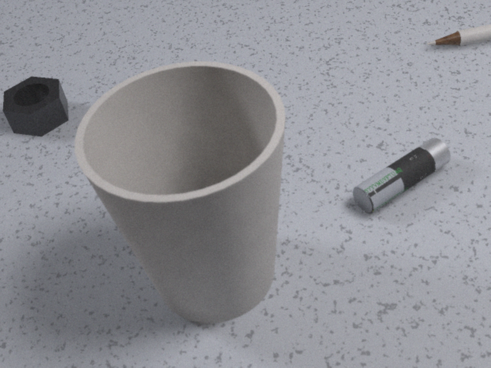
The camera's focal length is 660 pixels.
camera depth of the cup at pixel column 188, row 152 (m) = 0.280
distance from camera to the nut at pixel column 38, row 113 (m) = 0.366
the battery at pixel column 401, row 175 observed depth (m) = 0.304
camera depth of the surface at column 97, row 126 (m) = 0.244
